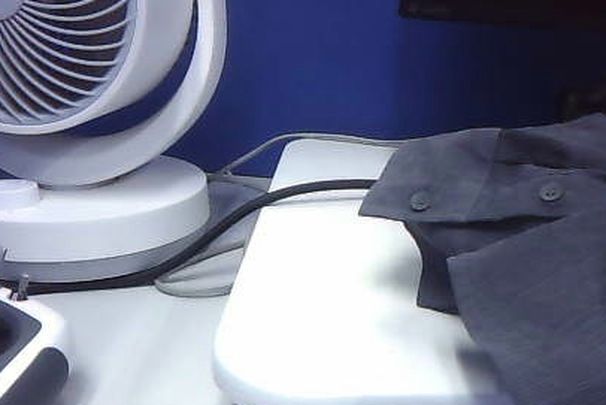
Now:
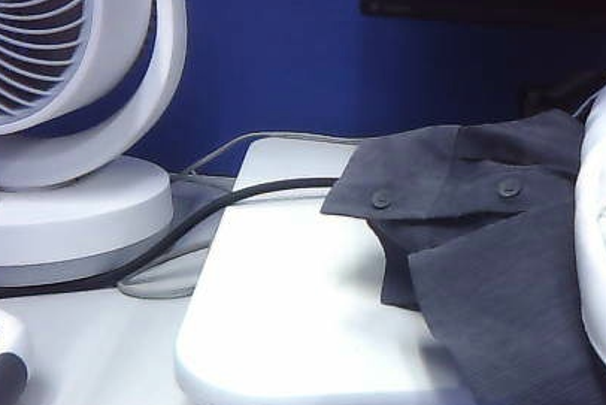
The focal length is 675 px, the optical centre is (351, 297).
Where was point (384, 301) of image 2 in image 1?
[420, 303]
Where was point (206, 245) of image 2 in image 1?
[242, 245]
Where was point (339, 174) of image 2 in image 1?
[377, 175]
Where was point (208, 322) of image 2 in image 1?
[245, 321]
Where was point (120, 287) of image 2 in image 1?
[157, 285]
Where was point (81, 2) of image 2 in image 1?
[125, 3]
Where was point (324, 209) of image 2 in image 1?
[362, 211]
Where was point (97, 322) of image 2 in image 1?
[135, 319]
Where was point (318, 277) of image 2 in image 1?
[354, 278]
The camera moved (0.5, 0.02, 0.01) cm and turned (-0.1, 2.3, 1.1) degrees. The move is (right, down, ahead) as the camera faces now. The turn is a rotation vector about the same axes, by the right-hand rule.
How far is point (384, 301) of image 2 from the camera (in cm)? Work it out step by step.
Match in image 1: (420, 303)
Lens distortion: small
Without the rotation = (420, 303) rotated by (0.1, -2.3, -1.1) degrees = (393, 301)
Shift in x = 393 - 384 = 9 px, too small to triangulate
Depth ~ 37.3 cm
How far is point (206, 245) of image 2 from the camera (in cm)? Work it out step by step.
Match in image 1: (242, 245)
Lens distortion: small
Without the rotation = (242, 245) rotated by (0.1, -2.3, -1.1) degrees = (213, 246)
Shift in x = 213 - 206 = 7 px, too small to triangulate
Depth ~ 53.6 cm
